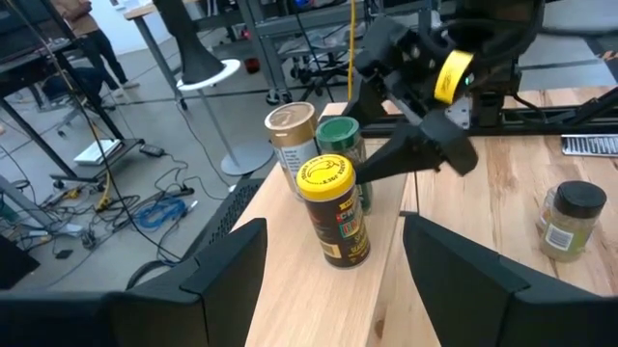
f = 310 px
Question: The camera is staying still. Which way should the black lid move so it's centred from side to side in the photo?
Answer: Left.

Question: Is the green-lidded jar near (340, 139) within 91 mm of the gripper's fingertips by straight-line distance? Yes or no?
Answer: No.

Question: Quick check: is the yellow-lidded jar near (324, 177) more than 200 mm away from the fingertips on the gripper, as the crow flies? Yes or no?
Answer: No.

